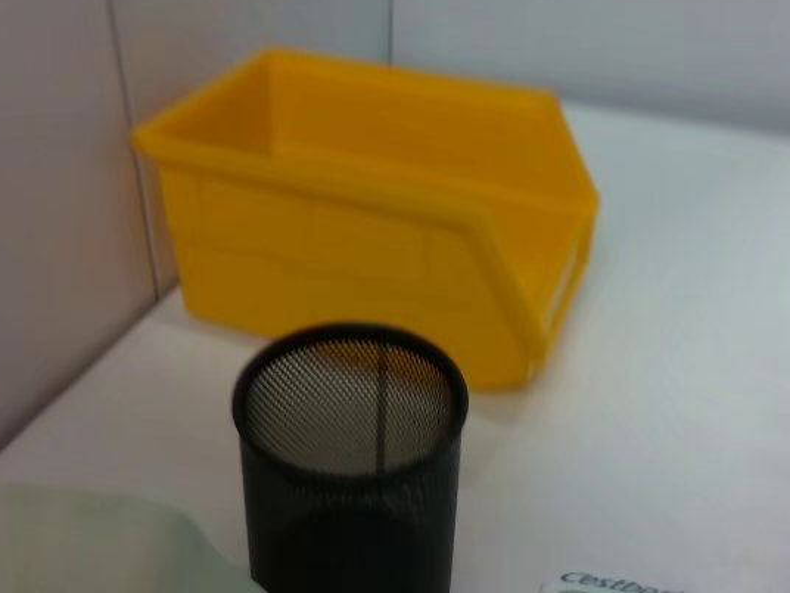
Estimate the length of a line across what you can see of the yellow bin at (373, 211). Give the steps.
Actual size ~ 24.1 cm
Edge pixels: (159, 183), (588, 254)
Size in pixels = sqrt((588 - 159)**2 + (254 - 183)**2) = 435 px
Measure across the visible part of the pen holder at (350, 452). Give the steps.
Actual size ~ 7.3 cm
Edge pixels: (240, 458), (459, 458)
Size in pixels = 459 - 240 = 219 px
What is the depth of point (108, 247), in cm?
48.5
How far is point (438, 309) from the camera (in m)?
0.44
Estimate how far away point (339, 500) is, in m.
0.28
